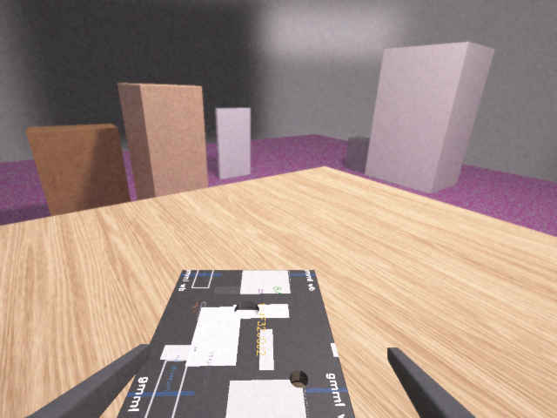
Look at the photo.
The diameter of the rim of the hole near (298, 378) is 9 millimeters.
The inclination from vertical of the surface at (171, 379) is 90 degrees.
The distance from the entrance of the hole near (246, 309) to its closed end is 4 millimeters.
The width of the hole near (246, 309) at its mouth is 15 millimeters.
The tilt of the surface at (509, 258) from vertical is 90 degrees.
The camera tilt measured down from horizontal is 23 degrees.
